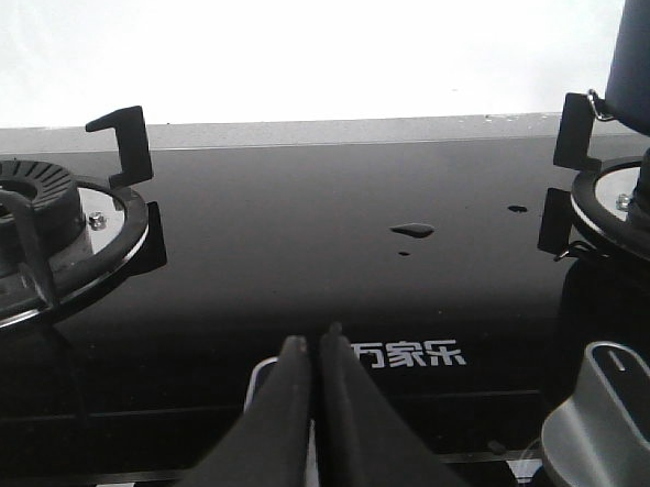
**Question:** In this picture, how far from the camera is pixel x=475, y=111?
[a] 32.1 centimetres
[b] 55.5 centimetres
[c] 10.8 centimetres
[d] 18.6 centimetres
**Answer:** [b] 55.5 centimetres

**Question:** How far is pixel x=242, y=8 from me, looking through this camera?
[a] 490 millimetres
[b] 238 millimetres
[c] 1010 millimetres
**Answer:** [a] 490 millimetres

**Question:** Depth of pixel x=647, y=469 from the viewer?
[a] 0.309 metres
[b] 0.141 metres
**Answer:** [b] 0.141 metres

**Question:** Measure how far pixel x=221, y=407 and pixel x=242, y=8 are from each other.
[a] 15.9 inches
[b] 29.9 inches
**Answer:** [a] 15.9 inches

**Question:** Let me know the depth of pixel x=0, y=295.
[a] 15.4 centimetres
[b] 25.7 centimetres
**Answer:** [b] 25.7 centimetres

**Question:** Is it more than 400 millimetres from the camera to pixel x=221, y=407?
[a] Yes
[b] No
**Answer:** [b] No

